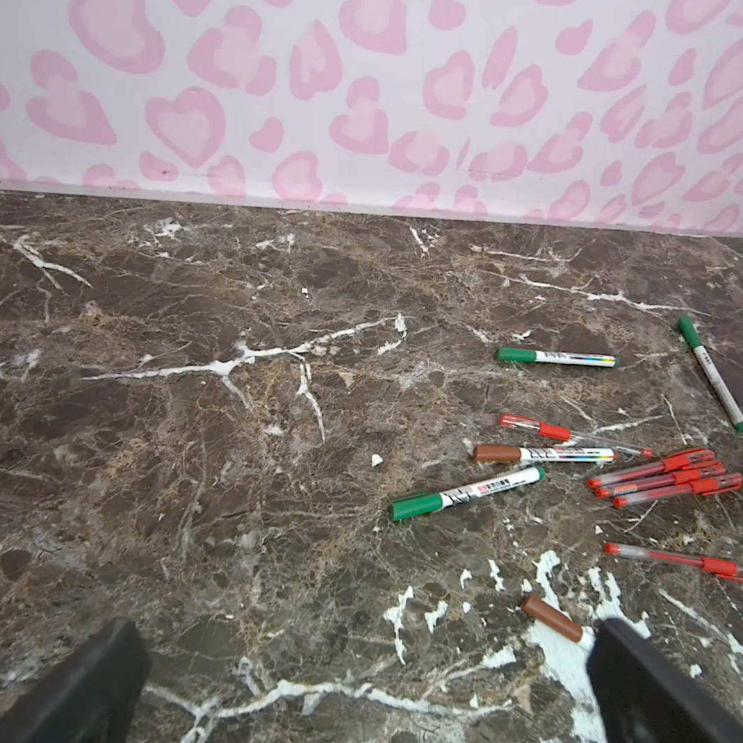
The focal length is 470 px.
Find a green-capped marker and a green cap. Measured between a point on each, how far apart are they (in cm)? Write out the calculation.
Green-capped marker: at (682, 323), depth ~ 55.4 cm
Green cap: at (413, 506), depth ~ 34.4 cm
Gap across the image ~ 37.4 cm
Depth gap = 55.4 - 34.4 = 21.0 cm
Distance = sqrt(gap across the image**2 + depth gap**2) = sqrt(37.4**2 + 21.0**2) = 42.9 cm
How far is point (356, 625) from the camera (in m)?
0.300
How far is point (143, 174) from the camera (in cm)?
49.1
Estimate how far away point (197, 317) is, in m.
0.404
